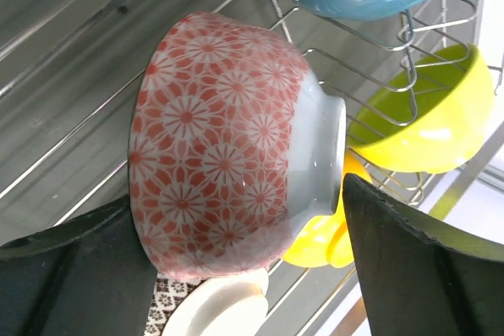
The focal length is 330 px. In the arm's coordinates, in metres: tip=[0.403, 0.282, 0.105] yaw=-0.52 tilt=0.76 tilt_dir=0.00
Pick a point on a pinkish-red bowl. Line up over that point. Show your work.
Pinkish-red bowl: at (219, 143)
Going straight down, the gripper lands at: (174, 117)
Gap right in the picture ≈ -0.034 m, after correcting for the viewing angle (in raw pixels, the point is right of the landing spot)
Gap up in the picture ≈ 0.045 m, after correcting for the viewing angle (in raw pixels, the point is below the landing spot)
Picture right, in the arm's axes = (cos(yaw), sin(yaw)) = (cos(-0.52), sin(-0.52)) = (0.868, -0.497)
Picture up, in the arm's axes = (-sin(yaw), cos(yaw)) = (0.497, 0.868)
Move = gap right × picture right + gap up × picture up = -0.034 × (0.868, -0.497) + 0.045 × (0.497, 0.868) = (-0.007, 0.056) m
New position = tip + move = (0.403, 0.282) + (-0.007, 0.056) = (0.396, 0.338) m
Length of the move = √((-0.007)² + 0.056²) = 0.056 m
Lined up before the move (within 0.02 m)? 0.056 ≥ 0.02, so no
